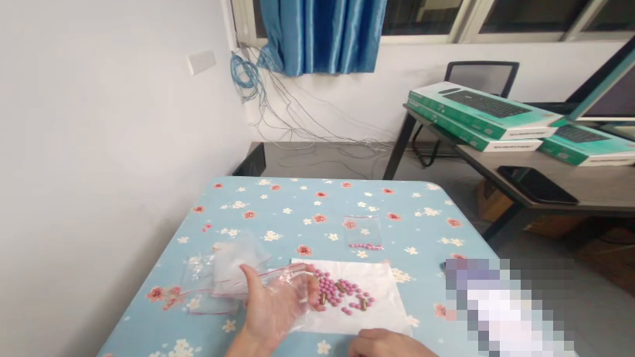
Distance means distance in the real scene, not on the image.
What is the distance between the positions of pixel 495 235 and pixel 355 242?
385 millimetres

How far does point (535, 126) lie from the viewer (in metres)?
0.71

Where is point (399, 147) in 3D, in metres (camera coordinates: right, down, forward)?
(0.399, -0.208, 1.269)

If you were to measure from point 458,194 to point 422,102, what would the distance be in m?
0.95

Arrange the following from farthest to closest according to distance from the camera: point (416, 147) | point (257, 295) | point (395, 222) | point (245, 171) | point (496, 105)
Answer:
point (416, 147)
point (245, 171)
point (496, 105)
point (395, 222)
point (257, 295)

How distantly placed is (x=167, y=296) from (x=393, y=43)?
7.258 ft

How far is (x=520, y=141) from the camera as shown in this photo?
72.8 centimetres

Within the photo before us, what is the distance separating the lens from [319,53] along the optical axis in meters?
1.56

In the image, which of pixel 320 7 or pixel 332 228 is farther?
pixel 320 7

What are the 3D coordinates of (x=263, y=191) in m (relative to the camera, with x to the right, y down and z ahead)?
(-0.138, 0.042, 0.612)

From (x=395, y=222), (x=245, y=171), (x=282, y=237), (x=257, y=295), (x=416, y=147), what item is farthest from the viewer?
(x=416, y=147)

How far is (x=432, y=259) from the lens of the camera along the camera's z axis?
0.48m

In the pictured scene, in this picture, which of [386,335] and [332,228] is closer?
[386,335]

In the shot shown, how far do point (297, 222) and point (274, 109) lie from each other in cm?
173.2

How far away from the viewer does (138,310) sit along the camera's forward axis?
35.4cm

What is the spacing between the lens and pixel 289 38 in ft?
4.91

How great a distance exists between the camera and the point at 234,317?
35.8 centimetres

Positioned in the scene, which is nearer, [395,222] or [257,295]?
[257,295]

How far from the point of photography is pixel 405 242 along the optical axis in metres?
0.50

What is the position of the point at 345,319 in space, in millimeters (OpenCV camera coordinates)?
(35, 261, 370)

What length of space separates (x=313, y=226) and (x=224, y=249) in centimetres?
18.2

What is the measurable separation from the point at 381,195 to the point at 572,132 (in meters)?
0.60

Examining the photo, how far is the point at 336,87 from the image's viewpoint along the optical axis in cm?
190.1
